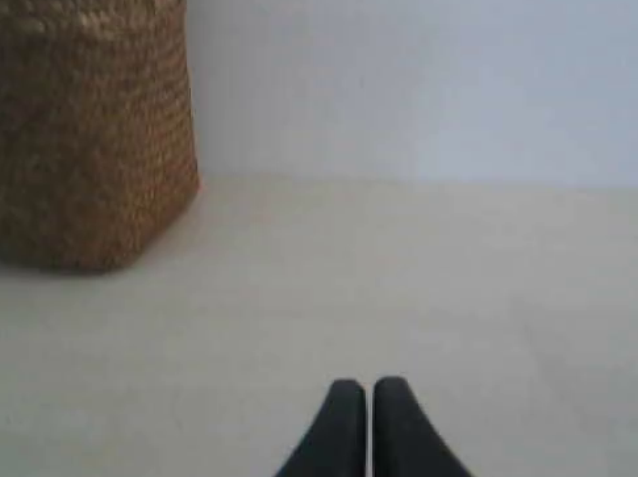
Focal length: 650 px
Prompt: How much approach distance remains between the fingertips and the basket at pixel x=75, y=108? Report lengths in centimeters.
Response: 33.3 centimeters

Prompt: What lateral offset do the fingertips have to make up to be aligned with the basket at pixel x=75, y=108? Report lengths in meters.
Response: 0.191 meters to the left

